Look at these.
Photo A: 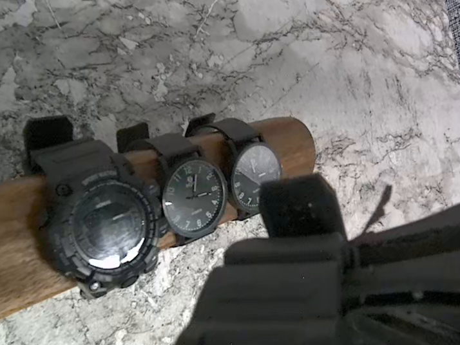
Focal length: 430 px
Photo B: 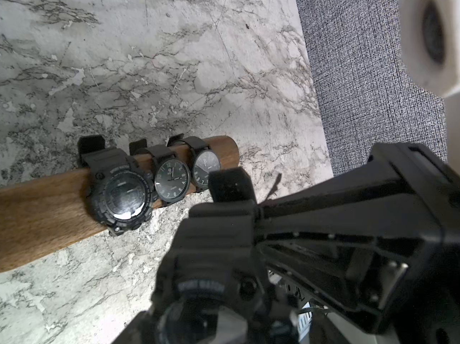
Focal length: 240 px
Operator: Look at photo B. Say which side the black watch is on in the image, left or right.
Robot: left
